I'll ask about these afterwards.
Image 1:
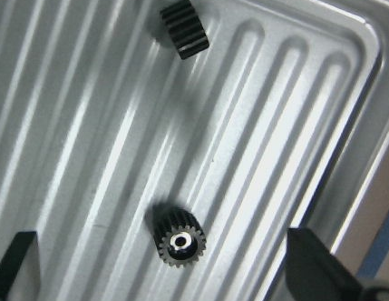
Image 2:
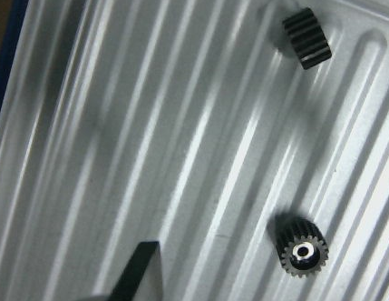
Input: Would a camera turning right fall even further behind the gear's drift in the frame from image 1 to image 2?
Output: no
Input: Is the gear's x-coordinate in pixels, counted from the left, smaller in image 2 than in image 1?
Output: no
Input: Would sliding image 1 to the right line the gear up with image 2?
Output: yes
